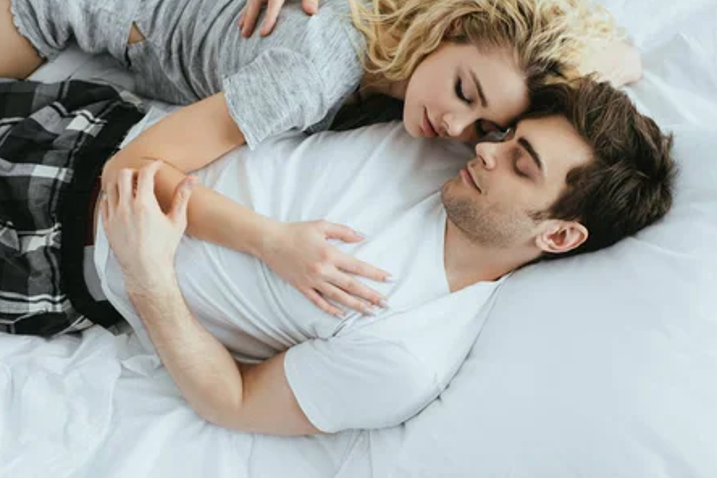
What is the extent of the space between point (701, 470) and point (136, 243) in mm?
763

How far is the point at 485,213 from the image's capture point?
1.07 m

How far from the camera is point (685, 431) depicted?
0.94 m

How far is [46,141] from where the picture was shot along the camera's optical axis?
1.21 meters

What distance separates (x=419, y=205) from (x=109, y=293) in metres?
0.48

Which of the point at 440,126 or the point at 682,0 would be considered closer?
the point at 440,126

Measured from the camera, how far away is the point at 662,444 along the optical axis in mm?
933

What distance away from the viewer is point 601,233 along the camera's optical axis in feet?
3.63

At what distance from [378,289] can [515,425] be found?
0.25 meters

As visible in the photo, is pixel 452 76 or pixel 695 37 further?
pixel 695 37

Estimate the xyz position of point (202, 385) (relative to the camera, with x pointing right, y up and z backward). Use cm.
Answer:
(-22, -20, -108)

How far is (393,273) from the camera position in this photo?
1.09m

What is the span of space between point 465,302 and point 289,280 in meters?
0.25

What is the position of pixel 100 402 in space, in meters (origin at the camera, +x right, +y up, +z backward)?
(-0.37, -0.24, -1.10)

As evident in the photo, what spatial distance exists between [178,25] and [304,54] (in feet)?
0.97

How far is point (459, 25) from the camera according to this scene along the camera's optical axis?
3.75 ft

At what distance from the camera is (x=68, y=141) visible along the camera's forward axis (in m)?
1.21

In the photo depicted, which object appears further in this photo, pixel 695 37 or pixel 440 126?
pixel 695 37

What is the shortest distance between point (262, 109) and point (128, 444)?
0.51 metres

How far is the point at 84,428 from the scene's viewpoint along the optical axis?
42.0 inches

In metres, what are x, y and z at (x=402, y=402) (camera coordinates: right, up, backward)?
(0.06, -0.22, -1.03)
